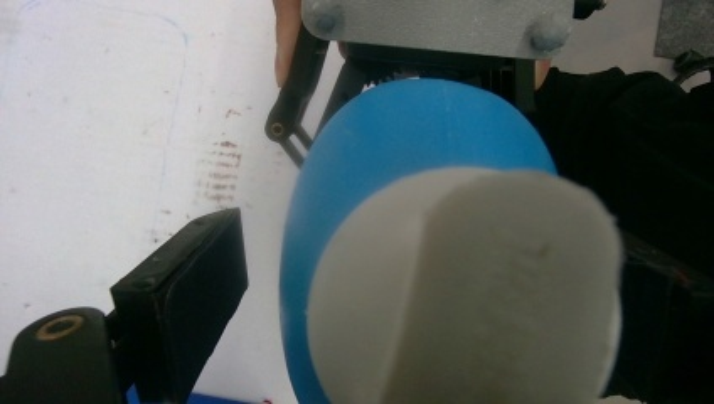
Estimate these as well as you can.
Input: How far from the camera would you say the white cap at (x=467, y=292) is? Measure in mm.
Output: 61
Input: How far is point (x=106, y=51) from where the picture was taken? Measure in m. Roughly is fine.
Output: 0.38
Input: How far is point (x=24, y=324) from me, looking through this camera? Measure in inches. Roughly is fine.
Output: 15
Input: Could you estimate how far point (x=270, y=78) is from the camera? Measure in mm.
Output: 383
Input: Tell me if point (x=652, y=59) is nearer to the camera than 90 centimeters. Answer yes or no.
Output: no
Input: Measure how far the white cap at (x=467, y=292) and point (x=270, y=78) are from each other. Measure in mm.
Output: 371
